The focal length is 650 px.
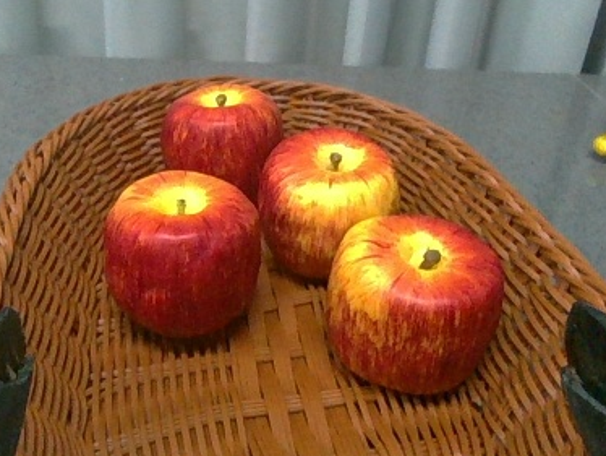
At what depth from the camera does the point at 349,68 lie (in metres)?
0.652

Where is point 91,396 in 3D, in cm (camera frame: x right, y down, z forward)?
(-8.6, 6.9, 26.1)

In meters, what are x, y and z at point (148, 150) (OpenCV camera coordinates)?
(-0.096, -0.048, 0.392)

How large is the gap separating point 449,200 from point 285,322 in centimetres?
11.0

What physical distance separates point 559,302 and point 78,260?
218 millimetres

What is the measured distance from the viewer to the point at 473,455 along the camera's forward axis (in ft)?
0.849

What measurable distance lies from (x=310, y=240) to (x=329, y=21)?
409 millimetres

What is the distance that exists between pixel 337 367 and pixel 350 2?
0.443 metres

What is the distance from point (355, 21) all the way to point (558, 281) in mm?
431

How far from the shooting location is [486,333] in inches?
10.25

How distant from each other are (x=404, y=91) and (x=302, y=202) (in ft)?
1.109

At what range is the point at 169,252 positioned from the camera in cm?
25.2

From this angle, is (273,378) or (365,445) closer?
(365,445)

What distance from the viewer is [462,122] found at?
558mm

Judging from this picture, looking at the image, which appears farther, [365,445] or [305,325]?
[305,325]

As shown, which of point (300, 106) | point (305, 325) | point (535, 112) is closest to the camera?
point (305, 325)

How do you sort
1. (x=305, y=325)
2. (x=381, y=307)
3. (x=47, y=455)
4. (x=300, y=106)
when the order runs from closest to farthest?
(x=47, y=455) < (x=381, y=307) < (x=305, y=325) < (x=300, y=106)

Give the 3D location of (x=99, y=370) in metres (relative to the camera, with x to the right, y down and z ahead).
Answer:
(-0.087, 0.061, 0.273)

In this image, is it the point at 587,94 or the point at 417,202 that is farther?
the point at 587,94

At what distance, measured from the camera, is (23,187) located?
11.58 inches

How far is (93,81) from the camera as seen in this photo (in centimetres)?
56.9

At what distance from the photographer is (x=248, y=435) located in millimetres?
257

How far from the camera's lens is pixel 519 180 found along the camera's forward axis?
1.556ft
